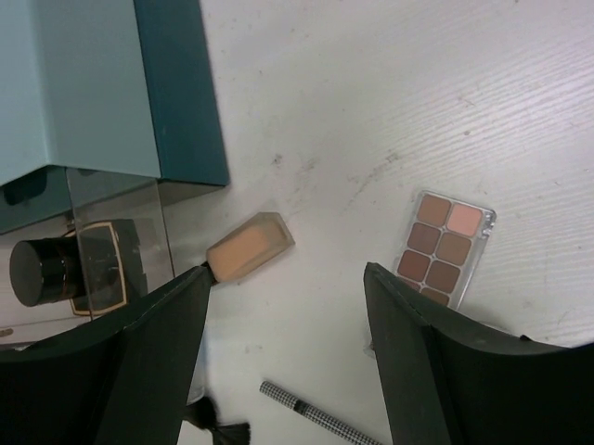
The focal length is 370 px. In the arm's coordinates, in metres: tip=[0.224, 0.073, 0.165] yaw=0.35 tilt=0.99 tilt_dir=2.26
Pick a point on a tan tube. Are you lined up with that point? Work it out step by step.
Tan tube: at (249, 246)
Where the gripper would land if it went straight down: (378, 255)
Offset right in the picture: about -0.095 m
Offset up in the picture: about 0.008 m
Picture right, in the arm's axes = (cos(yaw), sin(yaw)) = (cos(0.35), sin(0.35)) = (0.939, 0.343)
Picture up, in the arm's axes = (-sin(yaw), cos(yaw)) = (-0.343, 0.939)
Move = offset right * picture right + offset up * picture up = -0.095 * (0.939, 0.343) + 0.008 * (-0.343, 0.939) = (-0.092, -0.025) m
New position = tip + move = (0.224, 0.073) + (-0.092, -0.025) = (0.132, 0.048) m
Length of the move = sqrt((-0.092)^2 + (-0.025)^2) = 0.095 m
Lined up (within 0.02 m)? 0.095 >= 0.02, so no
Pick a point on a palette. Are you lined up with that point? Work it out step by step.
Palette: at (445, 246)
Where the gripper would land if it went straight down: (378, 255)
Offset right in the picture: about 0.048 m
Offset up in the picture: about 0.007 m
Picture right, in the arm's axes = (cos(yaw), sin(yaw)) = (cos(0.35), sin(0.35)) = (0.939, 0.343)
Picture up, in the arm's axes = (-sin(yaw), cos(yaw)) = (-0.343, 0.939)
Move = offset right * picture right + offset up * picture up = 0.048 * (0.939, 0.343) + 0.007 * (-0.343, 0.939) = (0.043, 0.023) m
New position = tip + move = (0.224, 0.073) + (0.043, 0.023) = (0.267, 0.096) m
Length of the move = sqrt(0.043^2 + 0.023^2) = 0.049 m
Lined up (within 0.02 m)? 0.049 >= 0.02, so no
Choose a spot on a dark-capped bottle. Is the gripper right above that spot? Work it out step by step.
Dark-capped bottle: at (42, 271)
Where the gripper would land if it went straight down: (378, 255)
Offset right in the picture: about -0.179 m
Offset up in the picture: about -0.006 m
Picture right, in the arm's axes = (cos(yaw), sin(yaw)) = (cos(0.35), sin(0.35)) = (0.939, 0.343)
Picture up, in the arm's axes = (-sin(yaw), cos(yaw)) = (-0.343, 0.939)
Move = offset right * picture right + offset up * picture up = -0.179 * (0.939, 0.343) + (-0.006) * (-0.343, 0.939) = (-0.166, -0.067) m
New position = tip + move = (0.224, 0.073) + (-0.166, -0.067) = (0.058, 0.006) m
Length of the move = sqrt((-0.166)^2 + (-0.067)^2) = 0.179 m
Lined up (within 0.02 m)? 0.179 >= 0.02, so no
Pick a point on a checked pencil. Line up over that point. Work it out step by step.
Checked pencil: at (320, 419)
Where the gripper would land if it went straight down: (378, 255)
Offset right in the picture: about -0.050 m
Offset up in the picture: about -0.134 m
Picture right, in the arm's axes = (cos(yaw), sin(yaw)) = (cos(0.35), sin(0.35)) = (0.939, 0.343)
Picture up, in the arm's axes = (-sin(yaw), cos(yaw)) = (-0.343, 0.939)
Move = offset right * picture right + offset up * picture up = -0.050 * (0.939, 0.343) + (-0.134) * (-0.343, 0.939) = (-0.001, -0.143) m
New position = tip + move = (0.224, 0.073) + (-0.001, -0.143) = (0.223, -0.070) m
Length of the move = sqrt((-0.001)^2 + (-0.143)^2) = 0.143 m
Already lined up (within 0.02 m)? 0.143 >= 0.02, so no
